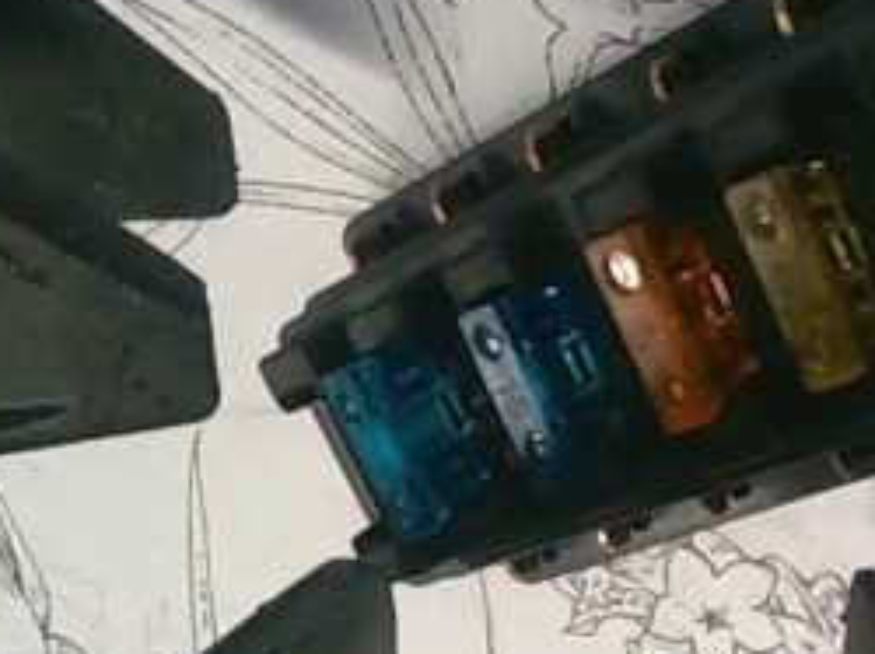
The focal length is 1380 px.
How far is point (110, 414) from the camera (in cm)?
12.5
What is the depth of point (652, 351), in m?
0.126
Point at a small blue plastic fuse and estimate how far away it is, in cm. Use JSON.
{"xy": [397, 407], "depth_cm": 14.2}
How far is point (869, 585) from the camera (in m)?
0.142
